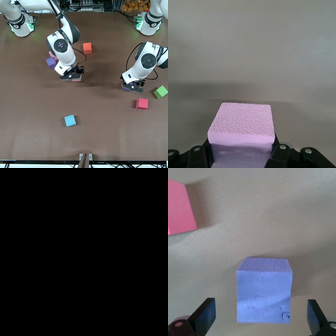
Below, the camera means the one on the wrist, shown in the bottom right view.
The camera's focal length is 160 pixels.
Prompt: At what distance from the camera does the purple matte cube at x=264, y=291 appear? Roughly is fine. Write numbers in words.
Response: seventeen centimetres

